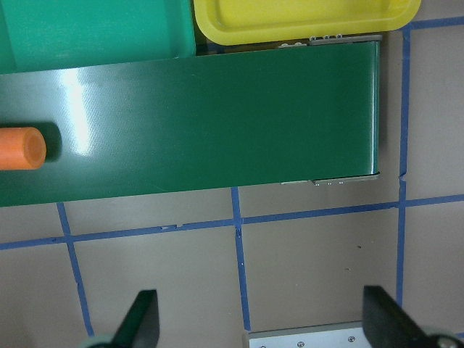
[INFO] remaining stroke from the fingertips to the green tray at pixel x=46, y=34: 279 mm
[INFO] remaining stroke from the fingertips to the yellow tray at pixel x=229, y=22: 282 mm
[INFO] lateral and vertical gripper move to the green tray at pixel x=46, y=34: Left: 245 mm; up: 201 mm
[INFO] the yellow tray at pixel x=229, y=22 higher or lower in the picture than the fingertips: Higher
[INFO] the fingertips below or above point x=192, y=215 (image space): Below
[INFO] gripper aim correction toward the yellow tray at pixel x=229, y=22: Left: 18 mm; up: 216 mm
